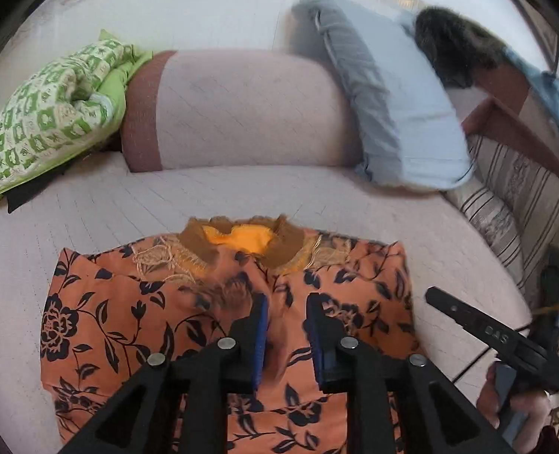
Prompt: Let me know the depth of the bed at <99, 224>. If it isn't there, say N/A.
Response: About 27.7cm

Prompt: From the camera, how far is the spot at pixel <143, 100>?
Response: About 33.0cm

